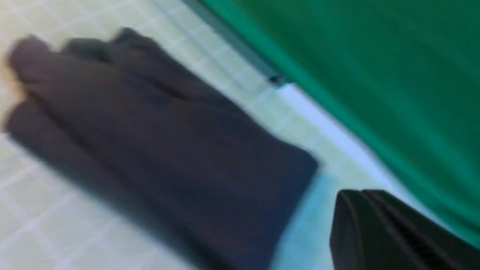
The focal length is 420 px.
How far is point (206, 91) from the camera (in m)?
0.571
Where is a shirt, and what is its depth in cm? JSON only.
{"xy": [167, 136], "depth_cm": 45.8}
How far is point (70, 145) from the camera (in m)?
0.445
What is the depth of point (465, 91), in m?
0.539
